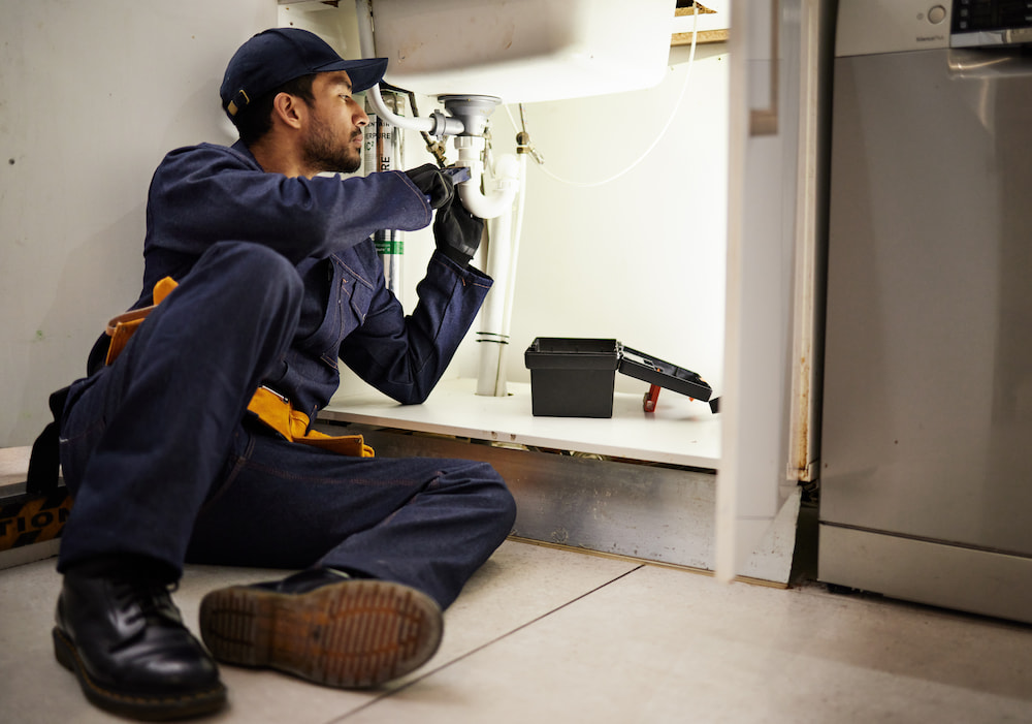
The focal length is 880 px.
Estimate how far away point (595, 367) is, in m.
1.537
